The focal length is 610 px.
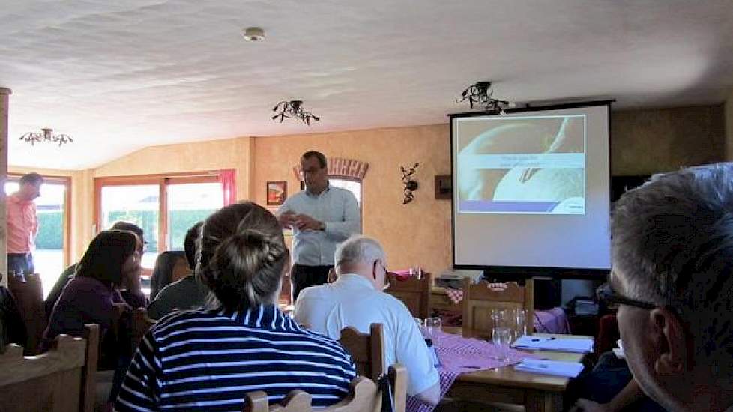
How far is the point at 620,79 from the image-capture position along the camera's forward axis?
16.9 ft

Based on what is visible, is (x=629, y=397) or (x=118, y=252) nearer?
(x=629, y=397)

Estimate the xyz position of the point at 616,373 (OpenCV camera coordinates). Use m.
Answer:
(1.05, 0.70, 2.57)

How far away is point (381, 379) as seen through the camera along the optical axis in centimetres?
123

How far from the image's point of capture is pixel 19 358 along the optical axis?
1.32m

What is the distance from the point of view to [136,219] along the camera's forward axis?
9.76 m

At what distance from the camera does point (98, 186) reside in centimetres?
1013

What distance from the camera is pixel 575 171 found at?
5.83 meters

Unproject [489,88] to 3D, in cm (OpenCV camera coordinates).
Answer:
(111, -106, 549)

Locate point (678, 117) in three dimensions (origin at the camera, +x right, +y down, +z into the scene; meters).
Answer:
(3.19, -0.90, 6.24)

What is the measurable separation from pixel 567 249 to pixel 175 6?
4.19 metres

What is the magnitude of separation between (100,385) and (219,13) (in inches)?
82.7

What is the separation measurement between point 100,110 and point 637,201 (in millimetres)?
6721

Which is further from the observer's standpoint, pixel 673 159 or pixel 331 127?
pixel 331 127

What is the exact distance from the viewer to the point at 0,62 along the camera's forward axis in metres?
4.60

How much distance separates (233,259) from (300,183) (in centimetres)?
675

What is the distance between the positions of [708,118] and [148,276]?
7.93m

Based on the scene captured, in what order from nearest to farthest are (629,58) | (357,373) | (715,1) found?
(357,373) → (715,1) → (629,58)

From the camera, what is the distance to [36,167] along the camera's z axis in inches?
384

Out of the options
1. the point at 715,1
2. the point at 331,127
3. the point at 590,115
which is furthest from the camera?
the point at 331,127

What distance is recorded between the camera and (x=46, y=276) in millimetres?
10266

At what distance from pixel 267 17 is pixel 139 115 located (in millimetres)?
3837

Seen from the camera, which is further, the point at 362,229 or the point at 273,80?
the point at 362,229
